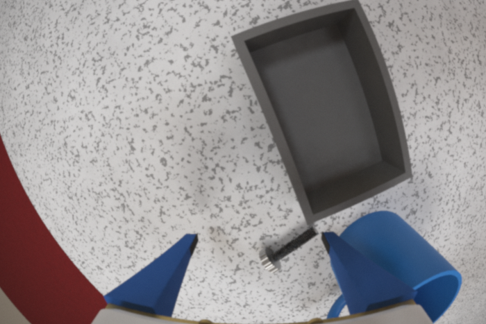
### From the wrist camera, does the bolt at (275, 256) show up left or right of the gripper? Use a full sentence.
Relative to my fingers, the bolt at (275, 256) is on my right.

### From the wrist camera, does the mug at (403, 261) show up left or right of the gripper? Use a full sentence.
Relative to my fingers, the mug at (403, 261) is on my right.

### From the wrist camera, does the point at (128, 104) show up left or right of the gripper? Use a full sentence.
Relative to my fingers, the point at (128, 104) is on my left.

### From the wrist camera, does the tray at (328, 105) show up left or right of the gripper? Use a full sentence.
Relative to my fingers, the tray at (328, 105) is on my right.

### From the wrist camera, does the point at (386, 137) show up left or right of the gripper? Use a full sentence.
Relative to my fingers, the point at (386, 137) is on my right.

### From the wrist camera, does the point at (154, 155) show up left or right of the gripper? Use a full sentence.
Relative to my fingers, the point at (154, 155) is on my left.

